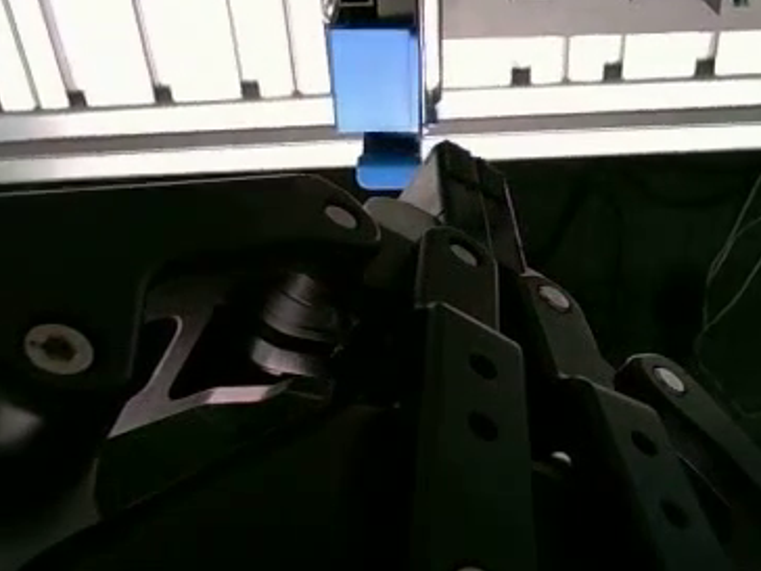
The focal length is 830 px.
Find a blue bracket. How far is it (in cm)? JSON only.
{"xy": [377, 59], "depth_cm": 19.3}
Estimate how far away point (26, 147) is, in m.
0.39
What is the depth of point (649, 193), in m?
1.35
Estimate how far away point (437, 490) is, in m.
0.07
